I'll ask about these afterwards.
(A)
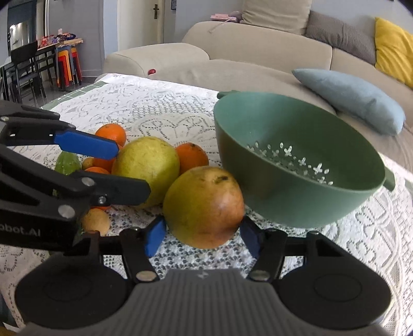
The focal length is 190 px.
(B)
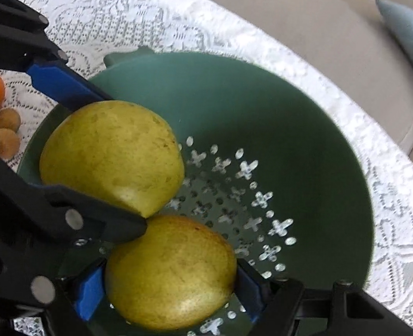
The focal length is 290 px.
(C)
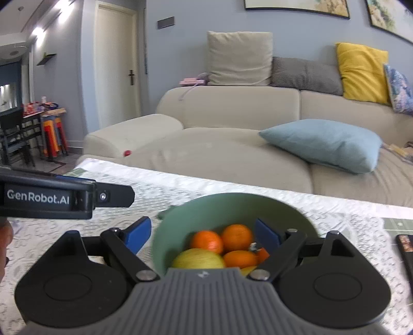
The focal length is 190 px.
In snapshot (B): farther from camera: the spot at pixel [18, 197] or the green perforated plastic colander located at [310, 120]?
the green perforated plastic colander located at [310, 120]
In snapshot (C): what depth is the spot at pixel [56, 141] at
2.034 m
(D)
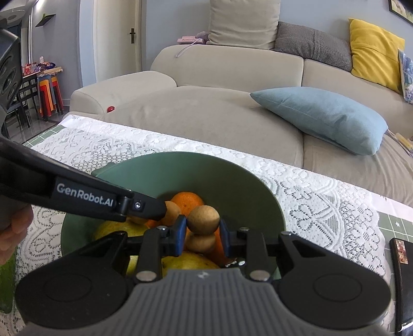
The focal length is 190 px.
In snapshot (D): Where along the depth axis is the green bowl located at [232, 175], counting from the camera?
0.219 m
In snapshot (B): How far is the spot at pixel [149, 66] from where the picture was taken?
0.186 m
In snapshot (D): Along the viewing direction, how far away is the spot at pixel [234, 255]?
0.097 m
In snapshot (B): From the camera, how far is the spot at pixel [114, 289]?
0.109 m
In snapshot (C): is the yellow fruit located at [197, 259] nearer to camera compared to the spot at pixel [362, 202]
yes
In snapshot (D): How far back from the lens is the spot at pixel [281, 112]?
0.559 m
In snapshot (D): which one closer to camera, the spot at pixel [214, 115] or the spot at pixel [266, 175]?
the spot at pixel [266, 175]
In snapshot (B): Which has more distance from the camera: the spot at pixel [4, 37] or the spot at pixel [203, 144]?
the spot at pixel [203, 144]
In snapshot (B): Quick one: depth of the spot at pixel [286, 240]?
0.213 m
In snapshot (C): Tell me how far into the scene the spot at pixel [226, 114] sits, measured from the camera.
1.160 m
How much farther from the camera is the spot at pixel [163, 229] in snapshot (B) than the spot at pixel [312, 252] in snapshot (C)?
0.046 m
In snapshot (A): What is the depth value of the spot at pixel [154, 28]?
2.225 m
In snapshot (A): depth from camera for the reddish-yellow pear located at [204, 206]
0.115 m
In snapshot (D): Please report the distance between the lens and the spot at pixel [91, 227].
0.169 m
